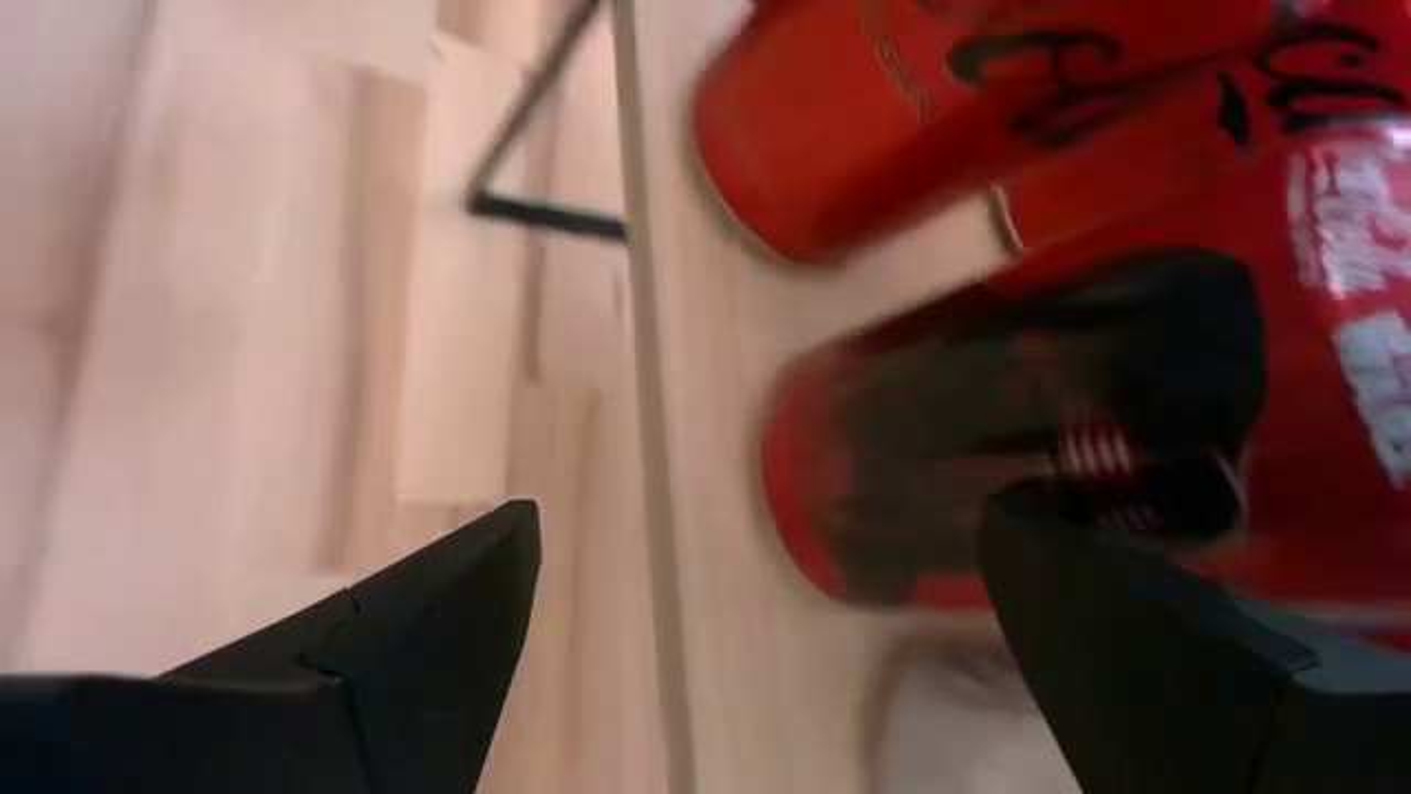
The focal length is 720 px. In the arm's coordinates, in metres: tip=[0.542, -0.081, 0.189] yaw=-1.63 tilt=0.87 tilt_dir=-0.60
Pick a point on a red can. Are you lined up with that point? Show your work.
Red can: at (878, 100)
Spot straight below the gripper: (459, 603)
Gap right in the picture: about 0.017 m
Gap up in the picture: about 0.078 m
Picture right, in the arm's axes = (cos(yaw), sin(yaw)) = (cos(-1.63), sin(-1.63)) = (-0.059, -0.998)
Picture up, in the arm's axes = (-sin(yaw), cos(yaw)) = (0.998, -0.059)
Move = gap right * picture right + gap up * picture up = 0.017 * (-0.059, -0.998) + 0.078 * (0.998, -0.059) = (0.077, -0.022) m
Target = tip + move = (0.542, -0.081) + (0.077, -0.022) = (0.619, -0.103) m
Length of the move = sqrt(0.077^2 + (-0.022)^2) = 0.080 m
Lined up (within 0.02 m)? 0.080 >= 0.02, so no
